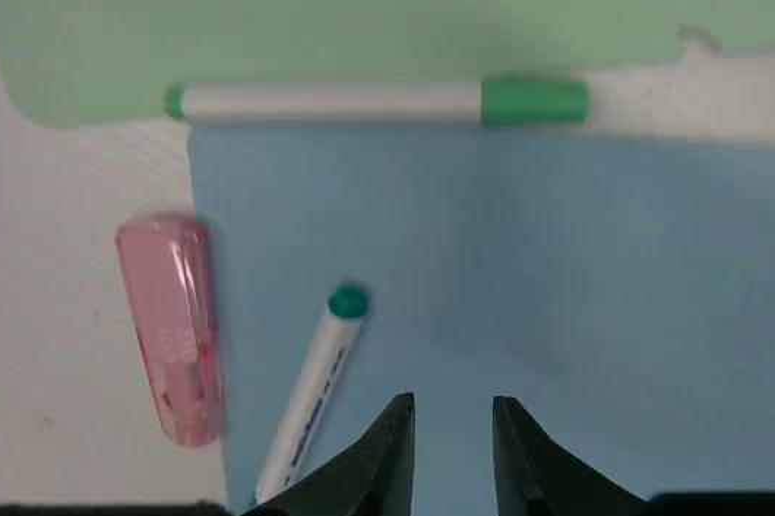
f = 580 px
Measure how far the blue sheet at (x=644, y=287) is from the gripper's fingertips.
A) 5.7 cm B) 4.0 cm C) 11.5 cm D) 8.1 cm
D
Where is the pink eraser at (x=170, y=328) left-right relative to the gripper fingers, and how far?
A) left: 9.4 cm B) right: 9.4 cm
A
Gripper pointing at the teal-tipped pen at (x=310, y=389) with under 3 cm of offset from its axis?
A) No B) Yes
A
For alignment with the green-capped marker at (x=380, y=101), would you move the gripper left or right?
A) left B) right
A
